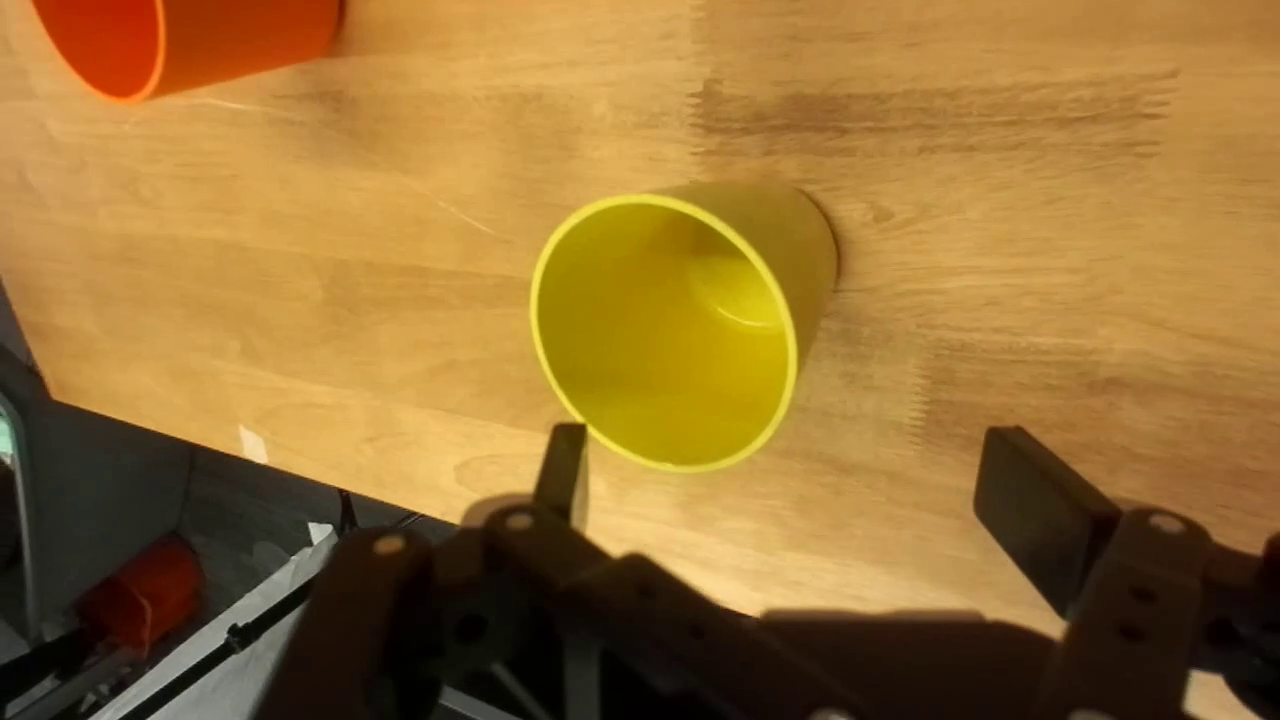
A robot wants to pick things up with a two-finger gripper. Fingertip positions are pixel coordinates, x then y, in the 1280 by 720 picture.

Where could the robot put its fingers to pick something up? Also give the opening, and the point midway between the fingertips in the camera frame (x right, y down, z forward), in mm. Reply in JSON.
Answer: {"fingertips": [[587, 193], [780, 434]], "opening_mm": 90, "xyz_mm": [12, -14, 213]}

